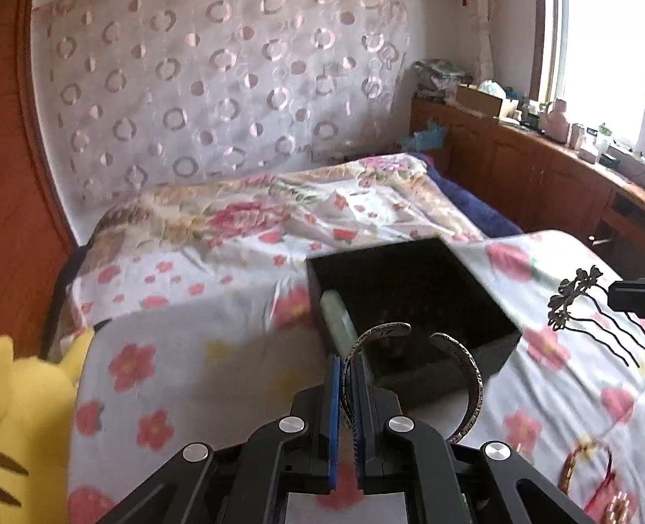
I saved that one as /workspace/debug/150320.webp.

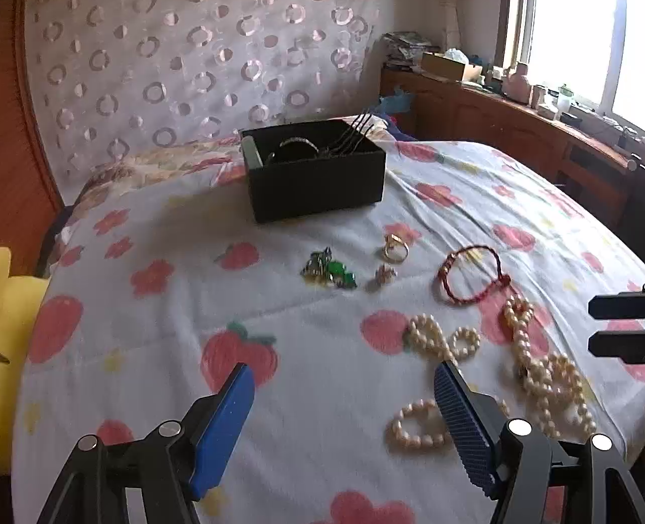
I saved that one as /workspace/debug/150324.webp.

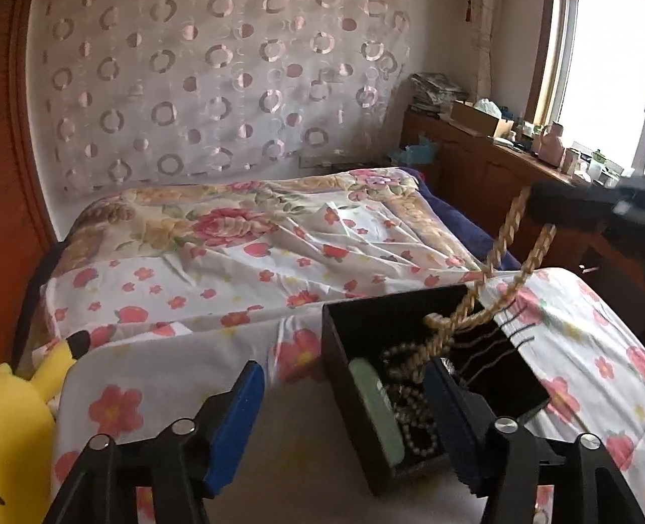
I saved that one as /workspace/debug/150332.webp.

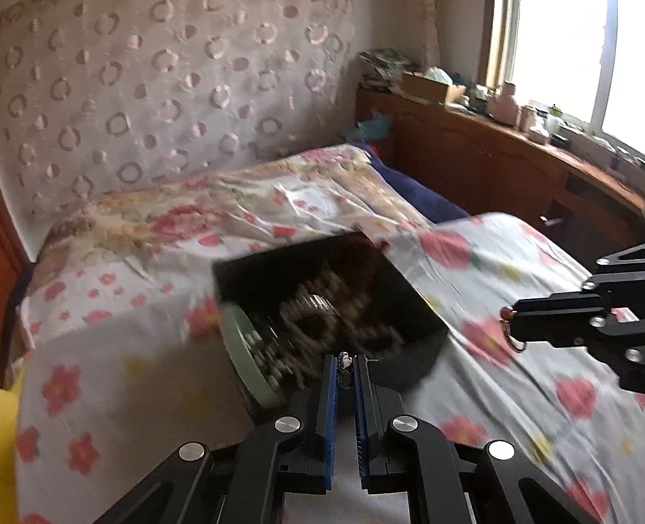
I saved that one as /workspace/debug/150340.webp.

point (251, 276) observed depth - 24 cm
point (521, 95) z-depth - 126 cm
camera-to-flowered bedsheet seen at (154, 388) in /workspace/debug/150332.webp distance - 21 cm
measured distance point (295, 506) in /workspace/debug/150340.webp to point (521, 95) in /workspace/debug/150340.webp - 191 cm
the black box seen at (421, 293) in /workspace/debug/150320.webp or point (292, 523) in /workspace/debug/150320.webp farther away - the black box seen at (421, 293) in /workspace/debug/150320.webp
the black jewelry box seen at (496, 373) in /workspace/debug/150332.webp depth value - 20 cm
